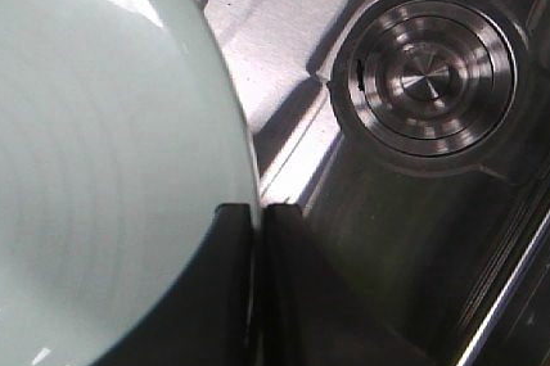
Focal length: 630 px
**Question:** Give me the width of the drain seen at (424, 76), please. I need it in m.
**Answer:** Just about 0.117 meters.

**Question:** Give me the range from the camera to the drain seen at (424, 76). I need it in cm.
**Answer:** Estimated at 42.1 centimeters.

